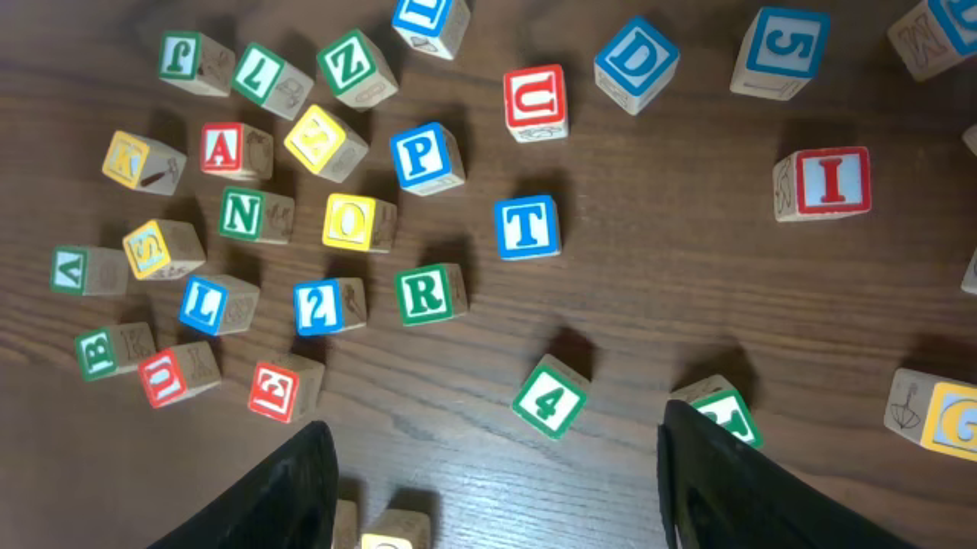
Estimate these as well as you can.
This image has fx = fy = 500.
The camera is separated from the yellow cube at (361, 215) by 0.276 meters.
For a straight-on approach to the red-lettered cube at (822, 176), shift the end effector 0.152 meters right and 0.019 meters up.
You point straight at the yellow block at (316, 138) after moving 0.097 meters left and 0.024 meters up.
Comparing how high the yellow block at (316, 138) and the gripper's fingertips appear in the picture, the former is higher.
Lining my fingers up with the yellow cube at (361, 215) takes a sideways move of 0.070 meters left.
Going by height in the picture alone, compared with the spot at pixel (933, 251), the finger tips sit lower.
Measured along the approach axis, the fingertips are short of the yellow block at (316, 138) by 0.217 meters.
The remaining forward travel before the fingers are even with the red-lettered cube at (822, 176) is 0.150 meters.
